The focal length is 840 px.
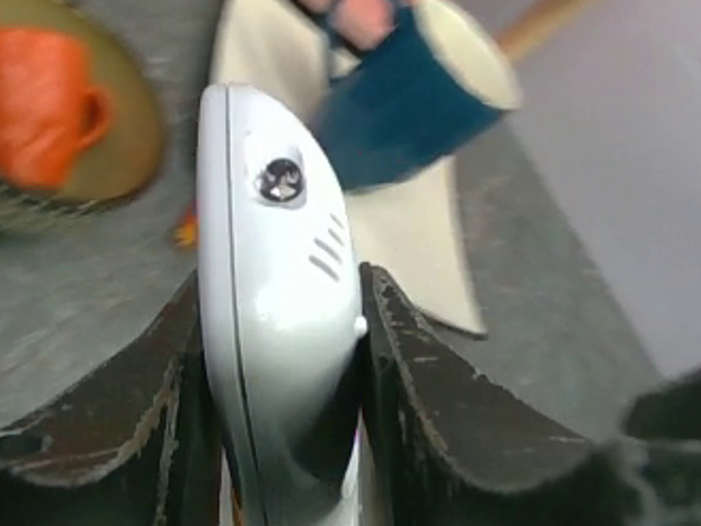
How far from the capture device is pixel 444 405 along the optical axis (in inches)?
3.56

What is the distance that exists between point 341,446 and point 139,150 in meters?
0.241

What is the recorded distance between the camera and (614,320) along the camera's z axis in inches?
29.71

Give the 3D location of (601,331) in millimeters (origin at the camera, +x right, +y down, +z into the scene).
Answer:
(211, 56, 722)

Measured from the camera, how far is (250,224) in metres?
0.103

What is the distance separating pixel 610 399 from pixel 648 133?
0.272 m

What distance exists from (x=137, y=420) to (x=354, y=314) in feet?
0.125

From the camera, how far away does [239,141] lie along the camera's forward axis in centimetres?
10.9

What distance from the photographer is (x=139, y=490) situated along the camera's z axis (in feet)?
0.220

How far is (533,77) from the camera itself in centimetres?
84.5

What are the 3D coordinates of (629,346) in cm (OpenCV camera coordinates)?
(24.3, 7.1, 75.3)

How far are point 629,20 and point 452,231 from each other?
0.359m

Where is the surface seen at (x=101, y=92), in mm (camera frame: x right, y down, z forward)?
(-107, -73, 347)

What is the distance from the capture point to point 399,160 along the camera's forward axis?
492mm

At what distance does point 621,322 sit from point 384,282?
66.8 centimetres

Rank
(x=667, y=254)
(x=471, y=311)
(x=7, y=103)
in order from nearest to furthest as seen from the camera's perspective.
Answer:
(x=7, y=103), (x=471, y=311), (x=667, y=254)

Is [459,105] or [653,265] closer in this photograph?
[459,105]

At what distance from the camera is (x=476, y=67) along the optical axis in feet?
1.629

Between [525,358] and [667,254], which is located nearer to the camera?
[525,358]

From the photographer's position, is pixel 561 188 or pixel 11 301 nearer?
pixel 11 301

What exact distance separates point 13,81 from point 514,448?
0.258m

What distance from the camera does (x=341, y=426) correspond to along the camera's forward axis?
0.123 metres

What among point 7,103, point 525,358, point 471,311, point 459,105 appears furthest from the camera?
point 525,358
